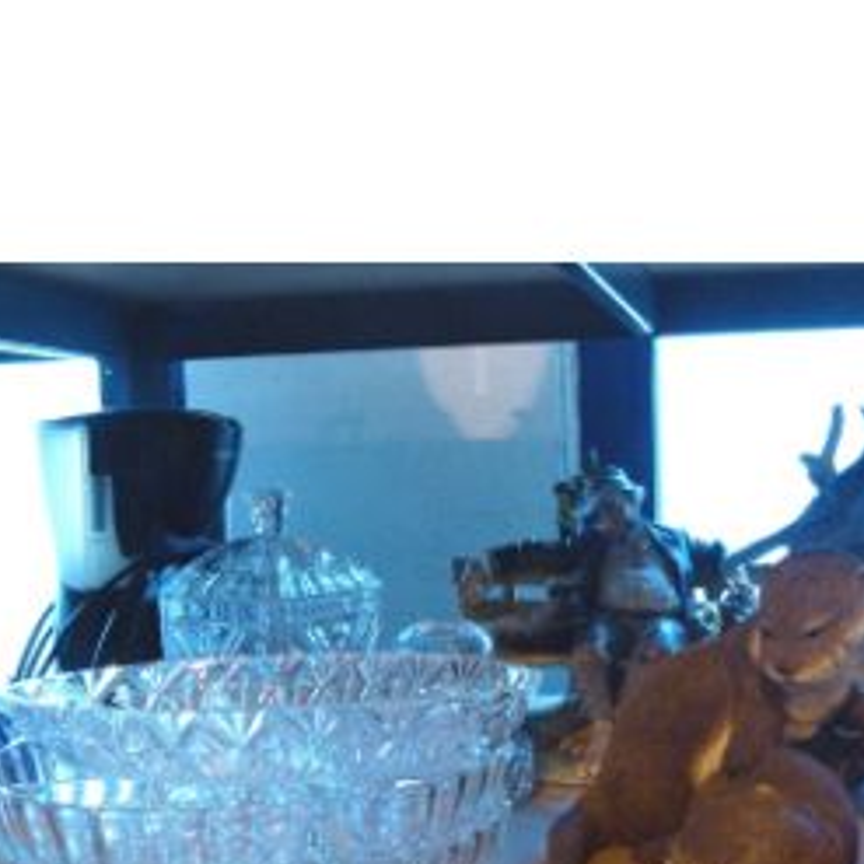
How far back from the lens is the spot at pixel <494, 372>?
about 1.304 metres
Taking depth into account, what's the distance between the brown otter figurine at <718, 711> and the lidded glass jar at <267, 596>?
about 0.381 metres
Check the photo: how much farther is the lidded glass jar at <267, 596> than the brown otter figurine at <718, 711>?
about 0.247 metres
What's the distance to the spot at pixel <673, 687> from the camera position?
about 0.802 metres
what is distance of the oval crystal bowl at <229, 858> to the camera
about 0.701 metres
